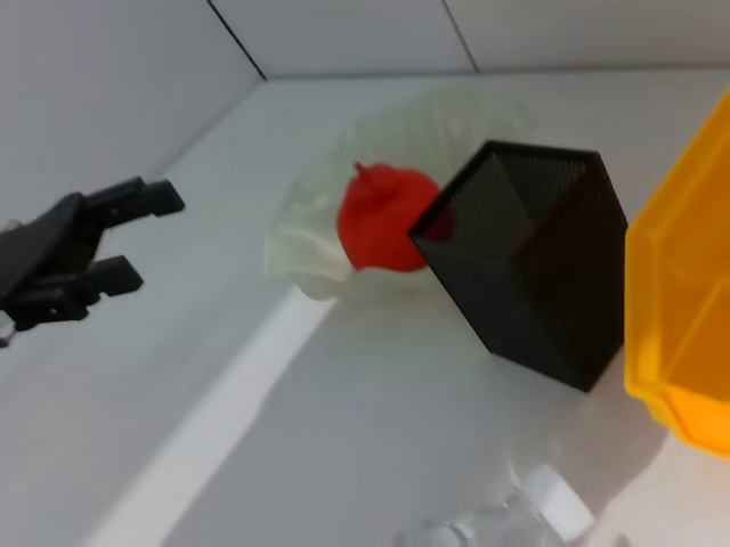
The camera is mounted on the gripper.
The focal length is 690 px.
From the look of it, pixel [345, 516] is 39 centimeters from the camera.
In camera coordinates, pixel [489, 310] has a depth of 36 centimeters.
In the depth comparison of pixel [622, 254] and pixel [98, 414], the closer one is pixel [622, 254].
The distance between the lens and pixel [491, 203] is 38 centimeters.
The vector from pixel [345, 516] to pixel [71, 495] has a length of 26 centimeters.
In this image, the depth of pixel [71, 495] is roughly 53 centimeters.
